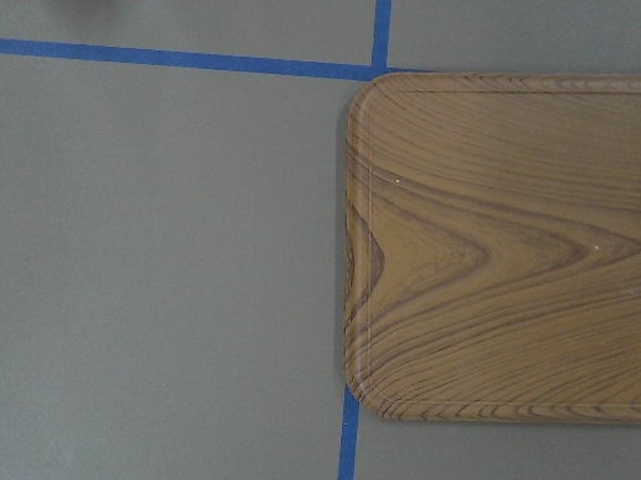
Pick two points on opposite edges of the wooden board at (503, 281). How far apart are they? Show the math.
Actual size ~ 21.2 cm
Opposite edges: (503, 75), (503, 420)
Apparent size = 420 - 75 = 345 px
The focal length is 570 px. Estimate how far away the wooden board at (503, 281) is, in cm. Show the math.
Depth = focal length * actual size / apparent size = 570 * 21.2 / 345 = 35.0 cm
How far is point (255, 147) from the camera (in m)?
0.372
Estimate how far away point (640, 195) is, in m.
0.350
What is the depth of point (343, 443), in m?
0.366
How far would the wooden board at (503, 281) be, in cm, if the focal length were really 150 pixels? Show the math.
Depth = focal length * actual size / apparent size = 150 * 21.2 / 345 = 9.2 cm
